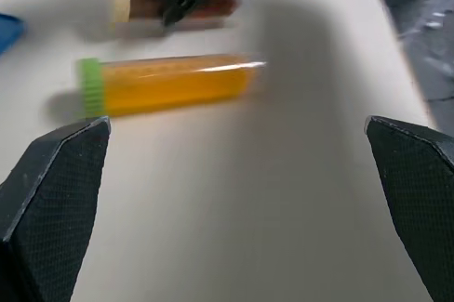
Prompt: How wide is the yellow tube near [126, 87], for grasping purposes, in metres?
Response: 0.03 m.

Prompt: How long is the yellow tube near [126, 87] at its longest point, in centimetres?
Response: 11 cm.

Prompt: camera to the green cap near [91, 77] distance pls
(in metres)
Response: 0.20 m.

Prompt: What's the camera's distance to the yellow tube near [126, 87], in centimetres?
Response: 21 cm.

